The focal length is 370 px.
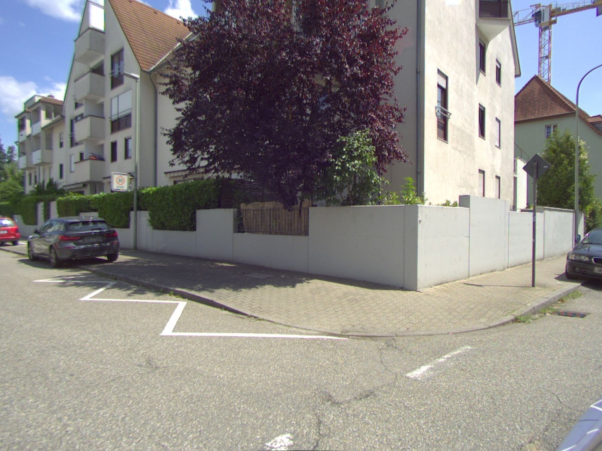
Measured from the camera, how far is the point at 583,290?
8454mm

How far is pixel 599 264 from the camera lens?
29.3 ft

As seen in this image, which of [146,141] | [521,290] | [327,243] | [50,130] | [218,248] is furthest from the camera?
[50,130]

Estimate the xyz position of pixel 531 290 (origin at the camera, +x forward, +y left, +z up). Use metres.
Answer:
(7.69, -4.75, -1.28)

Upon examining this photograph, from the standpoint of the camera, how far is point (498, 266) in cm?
1065

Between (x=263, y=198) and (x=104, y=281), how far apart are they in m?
6.04

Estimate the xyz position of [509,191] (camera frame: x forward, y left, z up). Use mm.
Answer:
(19230, -10754, 1696)

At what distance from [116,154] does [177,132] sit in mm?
16073

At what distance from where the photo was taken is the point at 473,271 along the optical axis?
948cm

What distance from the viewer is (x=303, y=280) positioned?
8305 mm

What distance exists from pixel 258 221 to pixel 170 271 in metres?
2.74

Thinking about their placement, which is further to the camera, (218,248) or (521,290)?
(218,248)

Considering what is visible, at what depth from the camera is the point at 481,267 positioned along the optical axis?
977 cm

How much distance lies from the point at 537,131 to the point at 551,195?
14.2 m

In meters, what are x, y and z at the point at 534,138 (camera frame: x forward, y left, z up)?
(30.49, -19.15, 6.84)

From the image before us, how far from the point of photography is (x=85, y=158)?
948 inches

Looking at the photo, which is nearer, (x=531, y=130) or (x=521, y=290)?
(x=521, y=290)

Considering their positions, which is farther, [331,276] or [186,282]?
[331,276]

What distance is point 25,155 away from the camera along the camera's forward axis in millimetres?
37448

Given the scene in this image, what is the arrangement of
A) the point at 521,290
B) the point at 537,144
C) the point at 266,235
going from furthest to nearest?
1. the point at 537,144
2. the point at 266,235
3. the point at 521,290

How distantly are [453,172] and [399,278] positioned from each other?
6807 mm

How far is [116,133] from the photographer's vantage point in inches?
914

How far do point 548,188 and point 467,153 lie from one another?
8.54 m
